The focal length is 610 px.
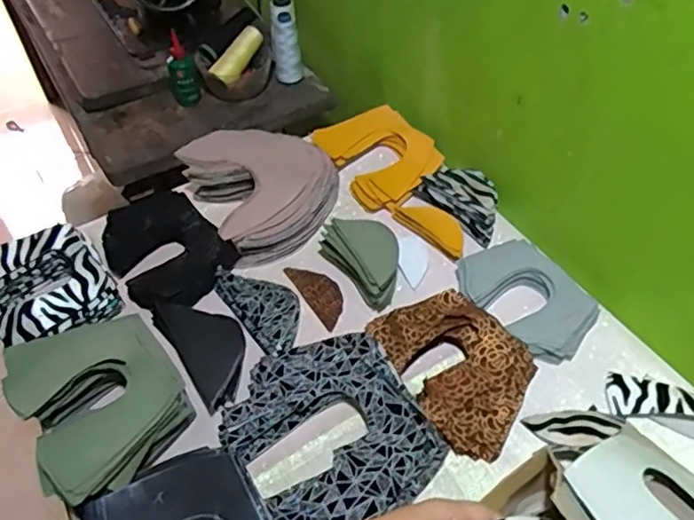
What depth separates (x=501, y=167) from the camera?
2.548 ft

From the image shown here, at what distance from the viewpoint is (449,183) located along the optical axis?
796mm

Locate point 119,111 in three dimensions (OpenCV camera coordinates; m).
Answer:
(-0.374, -0.244, 0.999)

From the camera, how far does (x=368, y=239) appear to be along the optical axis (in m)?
0.72

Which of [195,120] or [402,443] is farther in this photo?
[195,120]

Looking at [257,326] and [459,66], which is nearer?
[257,326]

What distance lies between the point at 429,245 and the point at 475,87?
0.21 m

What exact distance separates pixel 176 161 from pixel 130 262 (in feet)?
0.72

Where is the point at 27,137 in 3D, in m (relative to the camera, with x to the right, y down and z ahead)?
(-1.158, -0.443, 2.207)

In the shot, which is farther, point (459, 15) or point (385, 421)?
point (459, 15)

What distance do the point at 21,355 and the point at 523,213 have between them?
0.60 metres

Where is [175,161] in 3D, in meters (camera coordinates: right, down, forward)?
(-0.259, -0.149, 0.917)

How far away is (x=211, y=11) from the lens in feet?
3.46

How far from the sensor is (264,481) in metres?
0.59

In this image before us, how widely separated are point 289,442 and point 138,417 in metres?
0.15

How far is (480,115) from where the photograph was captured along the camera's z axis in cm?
77.7

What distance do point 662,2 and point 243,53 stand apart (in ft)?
2.15

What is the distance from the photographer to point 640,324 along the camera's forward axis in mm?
679

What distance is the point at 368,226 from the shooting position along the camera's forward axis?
2.417 feet

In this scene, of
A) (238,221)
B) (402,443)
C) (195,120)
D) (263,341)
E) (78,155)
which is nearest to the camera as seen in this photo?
(402,443)

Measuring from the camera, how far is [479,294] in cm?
71.2

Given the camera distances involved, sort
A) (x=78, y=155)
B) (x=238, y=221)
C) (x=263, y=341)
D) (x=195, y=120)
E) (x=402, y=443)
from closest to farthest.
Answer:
(x=402, y=443) → (x=263, y=341) → (x=238, y=221) → (x=195, y=120) → (x=78, y=155)

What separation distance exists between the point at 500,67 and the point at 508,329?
30.3 centimetres
